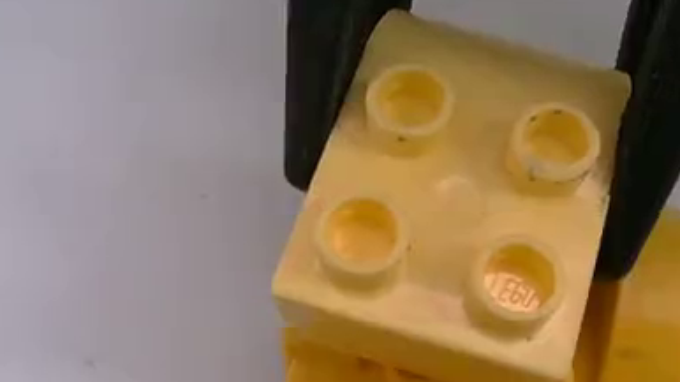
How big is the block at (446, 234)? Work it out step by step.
True size ~ 4.1 cm
Edge pixels: (410, 369), (500, 42)
Size in the image = sqrt((500 - 410)**2 + (369 - 42)**2) = 339 px
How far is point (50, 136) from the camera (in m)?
0.137
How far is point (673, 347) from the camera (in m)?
0.090
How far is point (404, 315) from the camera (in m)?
0.073
